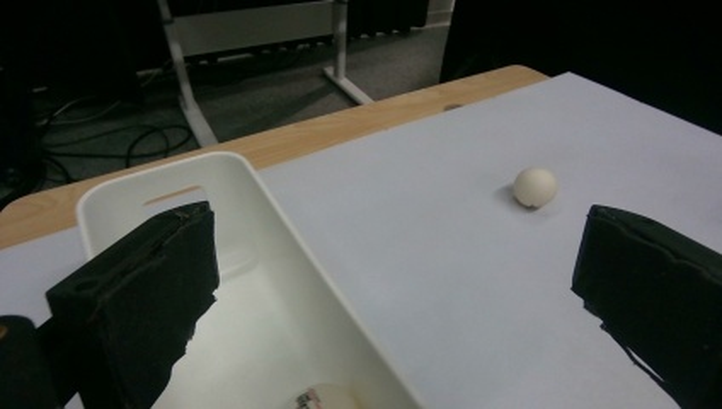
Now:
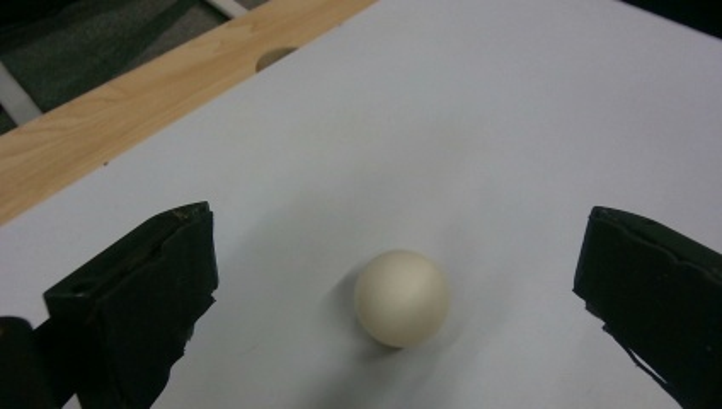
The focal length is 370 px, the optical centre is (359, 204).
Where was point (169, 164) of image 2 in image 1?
[416, 134]
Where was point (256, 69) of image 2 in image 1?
[443, 110]
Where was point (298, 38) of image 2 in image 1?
[465, 100]
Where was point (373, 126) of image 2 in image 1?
[514, 139]
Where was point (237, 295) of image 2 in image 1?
[455, 181]
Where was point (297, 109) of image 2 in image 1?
[474, 126]
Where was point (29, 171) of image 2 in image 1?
[340, 131]
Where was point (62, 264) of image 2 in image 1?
[378, 157]
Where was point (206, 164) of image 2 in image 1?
[433, 137]
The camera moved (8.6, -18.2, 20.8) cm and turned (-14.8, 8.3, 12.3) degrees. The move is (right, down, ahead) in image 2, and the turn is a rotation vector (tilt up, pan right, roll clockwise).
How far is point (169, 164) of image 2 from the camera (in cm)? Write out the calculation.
Same point in image 1: (416, 134)
Lens distortion: small
Corrected for the turn = (416, 134) rotated by (14.8, -8.3, -12.3) degrees = (336, 23)
Disparity in x = 336 - 169 = 167 px
Pixels from centre = 336 - 359 = -23 px
Depth = (focal length · move right - pixels from centre · move ahead) / disparity = (370 · 8.6 - (-23) · 20.8) / 167 = (3182 - (-478.4)) / 167 = 3660.4 / 167 = 21.9 cm
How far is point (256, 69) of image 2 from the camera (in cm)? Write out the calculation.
Same point in image 1: (443, 110)
Lens distortion: small
Corrected for the turn = (443, 110) rotated by (14.8, -8.3, -12.3) degrees = (360, -10)
Disparity in x = 360 - 256 = 104 px
Pixels from centre = 360 - 359 = 1 px
Depth = (focal length · move right - pixels from centre · move ahead) / disparity = (370 · 8.6 - 1 · 20.8) / 104 = (3182 - 20.8) / 104 = 3161.2 / 104 = 30.4 cm
